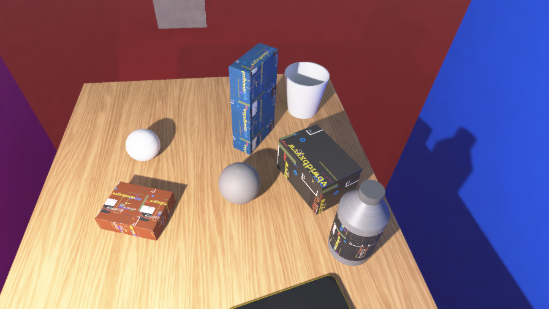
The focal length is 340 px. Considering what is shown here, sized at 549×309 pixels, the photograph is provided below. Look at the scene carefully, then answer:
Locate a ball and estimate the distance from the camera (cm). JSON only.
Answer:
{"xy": [143, 144], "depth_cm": 56.5}

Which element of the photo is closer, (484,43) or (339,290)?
(339,290)

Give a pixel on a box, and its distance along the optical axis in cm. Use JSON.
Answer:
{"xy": [253, 96], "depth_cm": 54.1}

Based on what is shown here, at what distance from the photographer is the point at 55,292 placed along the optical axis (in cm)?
44.0

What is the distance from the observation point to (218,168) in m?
0.600

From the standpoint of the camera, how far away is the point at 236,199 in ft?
1.681

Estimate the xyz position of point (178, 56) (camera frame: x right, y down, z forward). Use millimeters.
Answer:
(-660, -676, 2327)

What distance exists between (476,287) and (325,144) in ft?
1.970

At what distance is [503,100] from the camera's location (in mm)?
703

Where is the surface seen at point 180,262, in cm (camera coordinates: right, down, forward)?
(-13.2, 15.1, 47.6)

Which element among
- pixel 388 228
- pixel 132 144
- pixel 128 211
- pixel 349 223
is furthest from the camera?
pixel 132 144

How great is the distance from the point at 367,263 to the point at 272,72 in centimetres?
33.7

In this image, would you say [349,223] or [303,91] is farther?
[303,91]

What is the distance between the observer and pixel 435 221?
0.974 metres

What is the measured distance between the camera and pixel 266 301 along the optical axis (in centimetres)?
43.6

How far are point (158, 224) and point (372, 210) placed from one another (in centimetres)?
30.0

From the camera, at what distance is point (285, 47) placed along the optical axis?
97.52 inches

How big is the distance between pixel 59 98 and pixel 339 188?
1.993 metres

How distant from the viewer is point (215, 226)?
51.8cm
